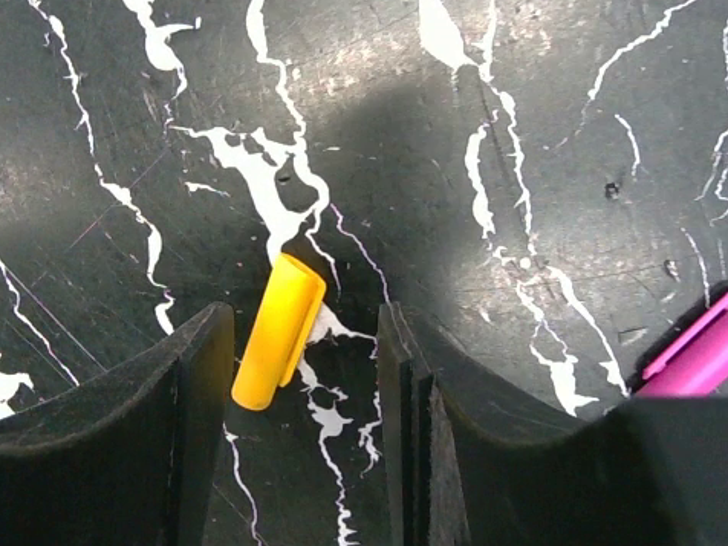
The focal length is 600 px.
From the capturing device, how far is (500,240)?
15.6cm

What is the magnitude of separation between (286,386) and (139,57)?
0.312 feet

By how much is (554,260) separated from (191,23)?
4.32 inches

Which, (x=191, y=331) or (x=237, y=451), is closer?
(x=191, y=331)

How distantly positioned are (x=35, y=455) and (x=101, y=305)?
12.4 cm

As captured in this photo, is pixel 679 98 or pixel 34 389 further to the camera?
pixel 34 389

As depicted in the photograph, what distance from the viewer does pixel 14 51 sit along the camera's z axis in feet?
0.484

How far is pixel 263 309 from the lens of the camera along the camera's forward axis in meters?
0.154

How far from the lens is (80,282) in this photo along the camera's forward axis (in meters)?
0.162

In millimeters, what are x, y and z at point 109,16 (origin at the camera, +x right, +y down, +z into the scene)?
(-64, -65, 145)

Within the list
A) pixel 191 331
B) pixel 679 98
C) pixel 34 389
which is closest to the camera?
pixel 191 331

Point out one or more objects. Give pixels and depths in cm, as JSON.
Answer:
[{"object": "yellow cap", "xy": [279, 329], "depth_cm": 15.4}, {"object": "pink cap", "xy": [719, 346], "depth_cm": 15.2}]

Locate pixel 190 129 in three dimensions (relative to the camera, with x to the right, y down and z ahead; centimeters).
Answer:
(-4.5, -3.7, 15.1)

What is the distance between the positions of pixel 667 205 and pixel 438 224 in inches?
2.27

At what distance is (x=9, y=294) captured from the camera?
0.535 ft

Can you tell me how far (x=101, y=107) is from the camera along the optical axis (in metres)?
0.150

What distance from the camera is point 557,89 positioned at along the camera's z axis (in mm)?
147

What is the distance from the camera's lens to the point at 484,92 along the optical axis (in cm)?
14.8
